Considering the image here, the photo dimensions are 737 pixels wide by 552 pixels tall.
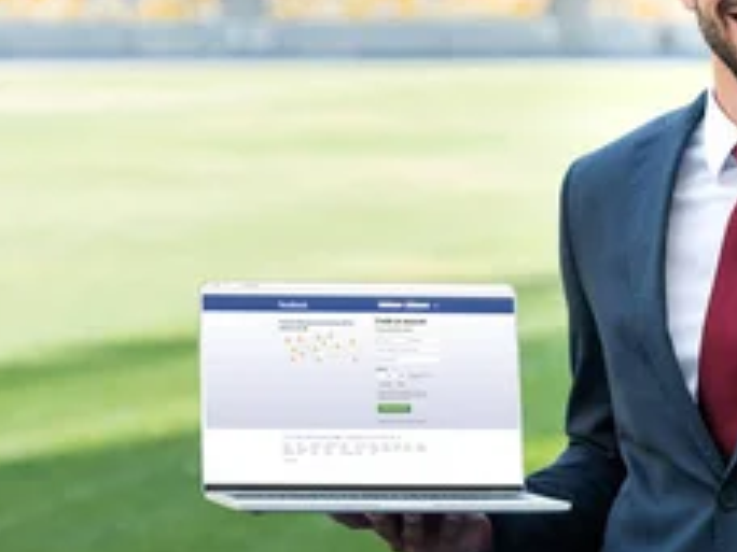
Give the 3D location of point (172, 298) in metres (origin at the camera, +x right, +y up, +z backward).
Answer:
(-1.14, -0.13, -16.86)

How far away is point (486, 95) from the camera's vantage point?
37.2m

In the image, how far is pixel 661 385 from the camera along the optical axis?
359 cm

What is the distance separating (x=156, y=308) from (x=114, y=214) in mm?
5434

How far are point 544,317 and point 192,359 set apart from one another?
2.17 m

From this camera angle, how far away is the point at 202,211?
21871 millimetres

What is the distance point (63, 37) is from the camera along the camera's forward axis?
162 ft

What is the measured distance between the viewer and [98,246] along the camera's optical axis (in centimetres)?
1957

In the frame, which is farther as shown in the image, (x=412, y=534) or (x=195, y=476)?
(x=195, y=476)

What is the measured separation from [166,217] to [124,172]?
13.5 feet

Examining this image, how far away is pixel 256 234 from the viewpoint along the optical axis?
20.2 m

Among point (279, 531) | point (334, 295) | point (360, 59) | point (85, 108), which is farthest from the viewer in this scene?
point (360, 59)

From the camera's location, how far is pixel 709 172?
3.69 metres

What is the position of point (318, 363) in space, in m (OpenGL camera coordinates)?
(-0.06, -0.11, -3.53)

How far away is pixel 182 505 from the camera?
10.9 metres

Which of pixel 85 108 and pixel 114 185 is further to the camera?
pixel 85 108

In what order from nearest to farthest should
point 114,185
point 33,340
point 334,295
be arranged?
point 334,295, point 33,340, point 114,185

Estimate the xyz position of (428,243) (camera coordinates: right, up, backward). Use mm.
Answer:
(401, 217, -19264)

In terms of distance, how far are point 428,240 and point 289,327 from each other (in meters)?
15.9

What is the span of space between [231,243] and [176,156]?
310 inches

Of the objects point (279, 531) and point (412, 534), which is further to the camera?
point (279, 531)

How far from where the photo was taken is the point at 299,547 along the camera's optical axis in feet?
34.0

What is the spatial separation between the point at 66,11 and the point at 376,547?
40.8 m
